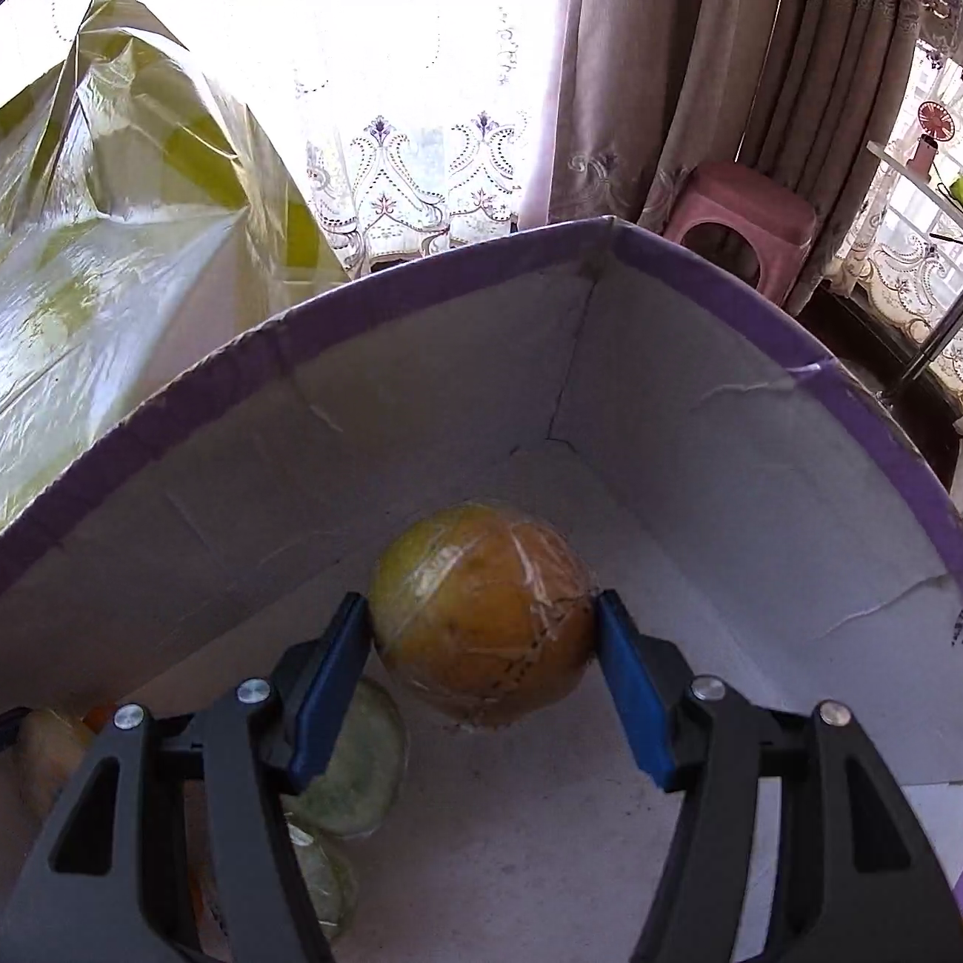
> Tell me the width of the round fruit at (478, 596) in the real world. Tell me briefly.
57 millimeters or so.
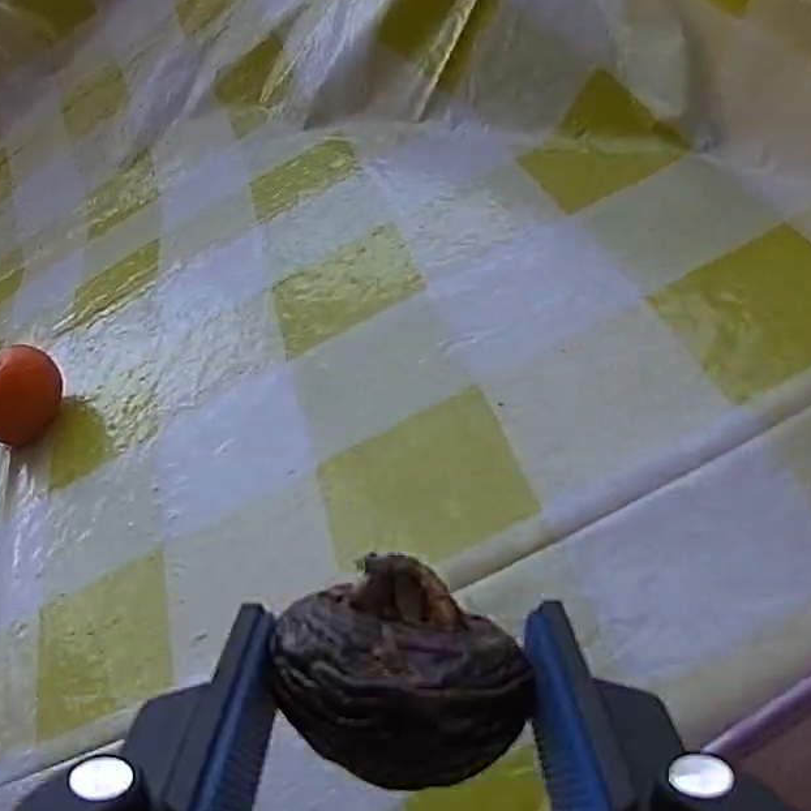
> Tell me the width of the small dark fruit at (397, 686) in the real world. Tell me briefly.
36 millimeters or so.
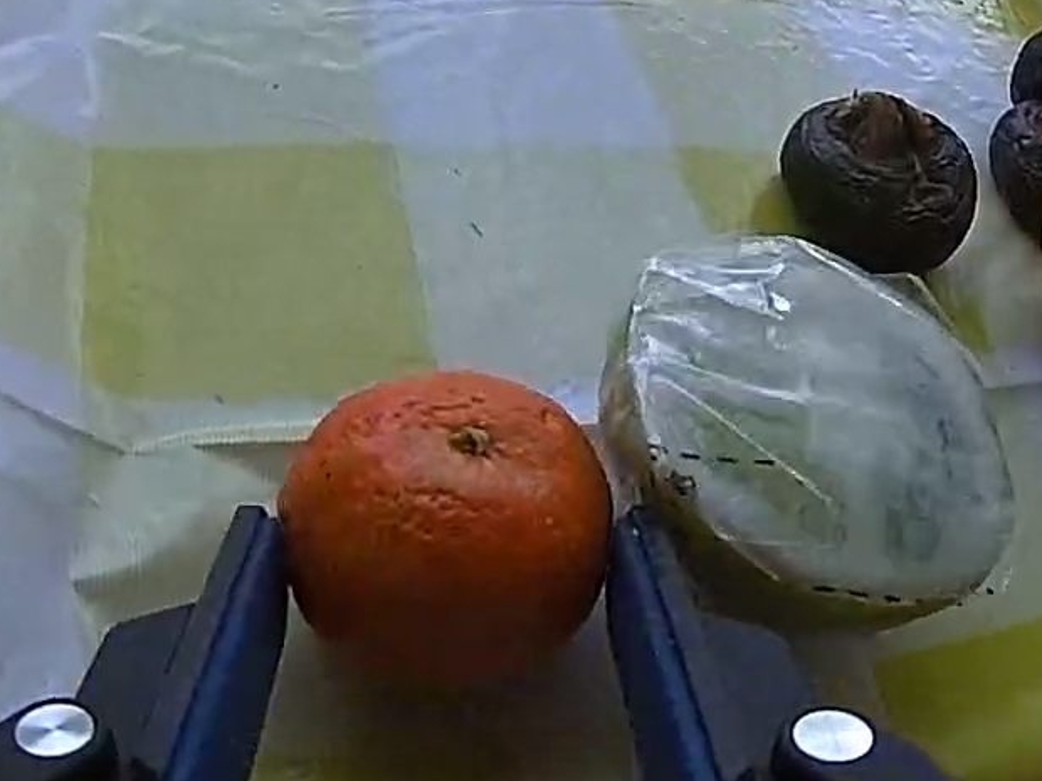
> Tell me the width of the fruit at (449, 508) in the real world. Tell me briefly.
37 millimeters or so.
